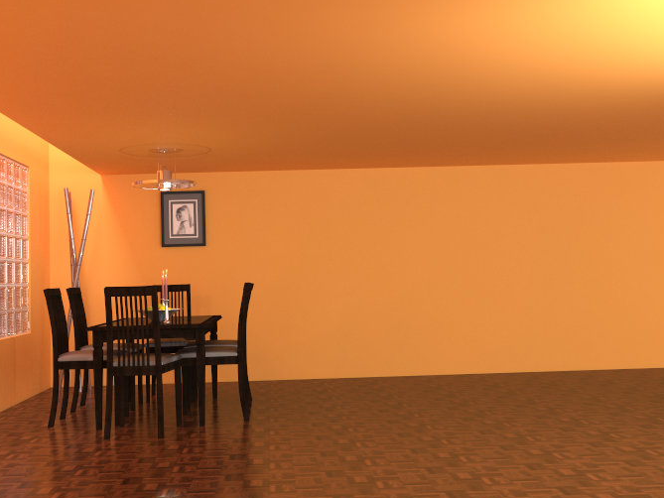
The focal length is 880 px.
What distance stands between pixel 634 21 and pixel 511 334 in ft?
14.4

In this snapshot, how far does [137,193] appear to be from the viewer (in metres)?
7.16

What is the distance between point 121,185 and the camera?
7.15m

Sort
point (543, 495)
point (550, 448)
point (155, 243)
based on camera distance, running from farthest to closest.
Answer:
point (155, 243) → point (550, 448) → point (543, 495)

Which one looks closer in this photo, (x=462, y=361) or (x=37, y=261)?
(x=37, y=261)

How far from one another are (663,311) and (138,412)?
441cm

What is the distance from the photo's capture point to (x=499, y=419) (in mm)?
4994

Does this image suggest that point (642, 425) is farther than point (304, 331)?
No

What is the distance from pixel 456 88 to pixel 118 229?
3.74 metres

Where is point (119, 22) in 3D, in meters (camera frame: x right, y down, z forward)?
(-0.73, -0.78, 2.99)

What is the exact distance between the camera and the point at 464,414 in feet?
17.1

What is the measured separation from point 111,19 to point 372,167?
4413 millimetres

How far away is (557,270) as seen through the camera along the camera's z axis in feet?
24.2

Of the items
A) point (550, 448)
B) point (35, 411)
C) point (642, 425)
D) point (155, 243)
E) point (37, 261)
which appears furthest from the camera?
point (155, 243)

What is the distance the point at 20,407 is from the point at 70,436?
4.62ft

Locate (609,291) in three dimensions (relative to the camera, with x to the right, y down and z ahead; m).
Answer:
(2.29, 0.35, 7.40)

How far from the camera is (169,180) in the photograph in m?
5.70

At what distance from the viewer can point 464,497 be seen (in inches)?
128

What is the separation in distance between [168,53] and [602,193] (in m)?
4.96

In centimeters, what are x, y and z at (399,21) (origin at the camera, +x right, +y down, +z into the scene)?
(24, -81, 311)

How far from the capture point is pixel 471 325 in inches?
288

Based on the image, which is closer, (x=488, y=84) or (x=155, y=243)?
(x=488, y=84)

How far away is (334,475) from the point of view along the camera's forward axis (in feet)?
12.0
